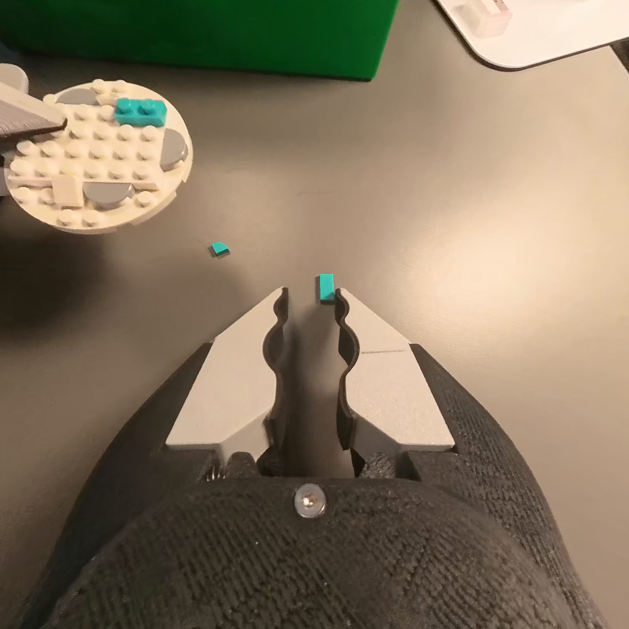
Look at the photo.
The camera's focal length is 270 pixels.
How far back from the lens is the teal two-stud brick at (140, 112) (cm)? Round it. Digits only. 9
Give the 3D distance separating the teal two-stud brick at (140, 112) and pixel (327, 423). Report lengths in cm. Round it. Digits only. 15
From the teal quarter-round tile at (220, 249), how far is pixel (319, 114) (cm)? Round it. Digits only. 12
